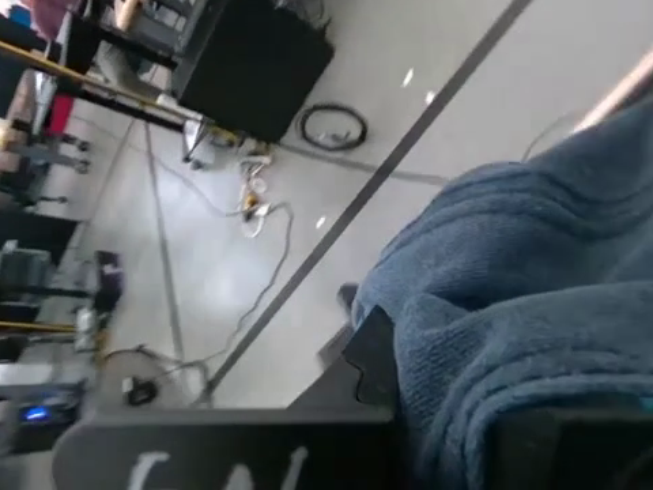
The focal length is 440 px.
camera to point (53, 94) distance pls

2.483 m

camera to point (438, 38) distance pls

1.689 m

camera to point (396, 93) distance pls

1.813 m

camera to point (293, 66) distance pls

2.145 m

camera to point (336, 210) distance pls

1.978 m

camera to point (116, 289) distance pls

4.205 m

